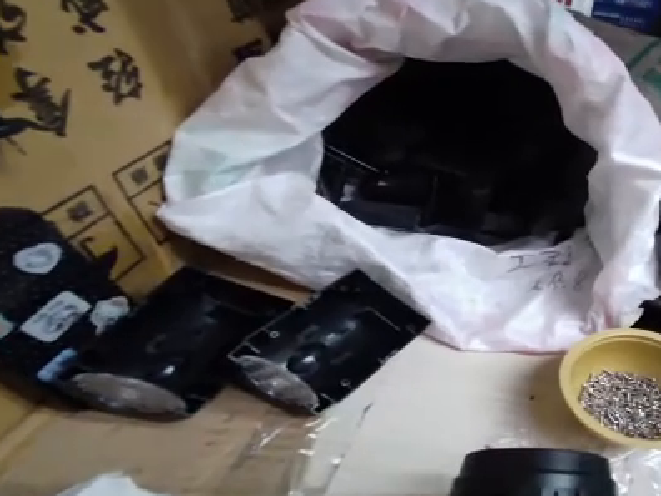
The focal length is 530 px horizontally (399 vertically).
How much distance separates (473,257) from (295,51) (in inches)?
9.27

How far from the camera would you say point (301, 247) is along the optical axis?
416mm

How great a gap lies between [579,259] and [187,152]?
314 mm

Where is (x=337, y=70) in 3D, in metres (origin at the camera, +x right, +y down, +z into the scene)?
(0.004, -0.160, 0.383)

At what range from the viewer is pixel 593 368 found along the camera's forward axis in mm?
354

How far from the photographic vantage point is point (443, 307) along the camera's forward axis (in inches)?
15.98

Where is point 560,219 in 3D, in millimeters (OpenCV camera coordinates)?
(197, -33, 448)

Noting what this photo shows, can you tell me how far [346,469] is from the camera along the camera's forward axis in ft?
1.14

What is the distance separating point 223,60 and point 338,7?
0.14m

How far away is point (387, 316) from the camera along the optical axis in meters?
0.42

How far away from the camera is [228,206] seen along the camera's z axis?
429mm

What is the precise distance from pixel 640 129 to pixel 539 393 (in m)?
0.26

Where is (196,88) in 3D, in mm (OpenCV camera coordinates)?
(-87, -153, 446)

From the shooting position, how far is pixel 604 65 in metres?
0.29

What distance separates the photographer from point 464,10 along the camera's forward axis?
319mm

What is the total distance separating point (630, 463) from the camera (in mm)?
305
